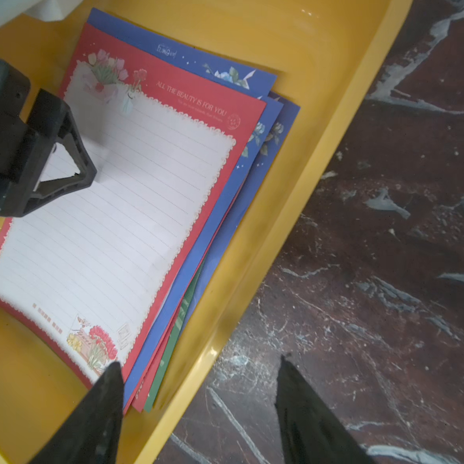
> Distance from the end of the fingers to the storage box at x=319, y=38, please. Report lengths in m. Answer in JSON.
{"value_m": 0.200}
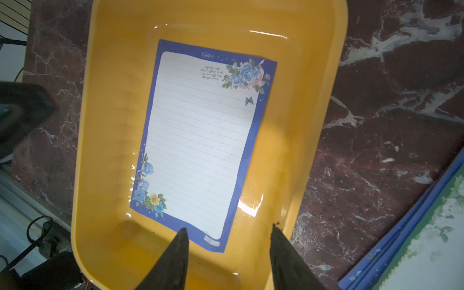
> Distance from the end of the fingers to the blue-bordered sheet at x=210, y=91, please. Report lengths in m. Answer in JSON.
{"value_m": 0.165}
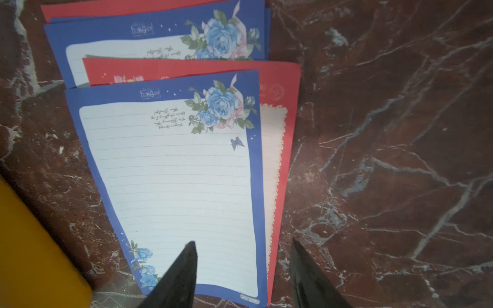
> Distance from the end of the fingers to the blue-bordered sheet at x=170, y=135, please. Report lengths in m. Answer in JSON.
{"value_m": 0.107}
